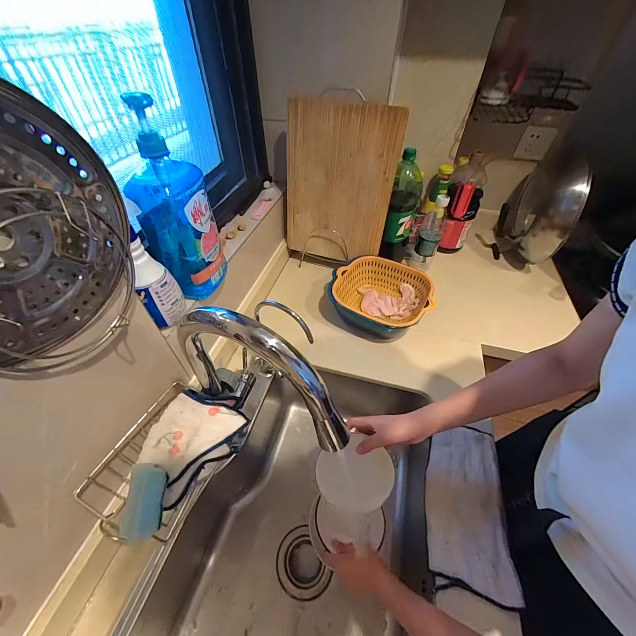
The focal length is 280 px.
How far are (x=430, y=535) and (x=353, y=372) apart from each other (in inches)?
12.32

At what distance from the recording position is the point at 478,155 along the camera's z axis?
779mm

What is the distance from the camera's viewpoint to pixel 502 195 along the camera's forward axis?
99.1 centimetres

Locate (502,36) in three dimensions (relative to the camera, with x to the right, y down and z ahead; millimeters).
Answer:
(412, -628, 630)

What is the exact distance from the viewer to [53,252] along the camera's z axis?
0.28 m

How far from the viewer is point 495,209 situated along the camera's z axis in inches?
40.44

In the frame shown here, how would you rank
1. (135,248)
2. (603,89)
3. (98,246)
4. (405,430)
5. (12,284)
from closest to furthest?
1. (12,284)
2. (98,246)
3. (135,248)
4. (405,430)
5. (603,89)

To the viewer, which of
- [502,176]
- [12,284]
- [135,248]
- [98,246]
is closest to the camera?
[12,284]

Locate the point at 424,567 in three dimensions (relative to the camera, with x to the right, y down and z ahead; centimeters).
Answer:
(21.2, 49.7, 56.2)

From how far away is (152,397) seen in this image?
0.46 metres

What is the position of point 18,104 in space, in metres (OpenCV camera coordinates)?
(-0.236, -0.168, 0.222)

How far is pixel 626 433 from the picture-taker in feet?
0.76

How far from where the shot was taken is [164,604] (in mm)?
511

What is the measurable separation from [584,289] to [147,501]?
132.8 centimetres

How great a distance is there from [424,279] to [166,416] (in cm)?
64.5

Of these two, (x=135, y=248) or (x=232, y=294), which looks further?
(x=232, y=294)

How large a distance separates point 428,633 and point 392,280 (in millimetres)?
672

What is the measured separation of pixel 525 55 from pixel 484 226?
0.52 m

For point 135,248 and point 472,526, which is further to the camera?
point 472,526

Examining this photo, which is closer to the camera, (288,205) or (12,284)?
(12,284)

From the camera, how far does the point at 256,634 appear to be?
511mm

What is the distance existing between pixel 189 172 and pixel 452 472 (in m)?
0.66

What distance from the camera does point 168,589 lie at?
0.52m
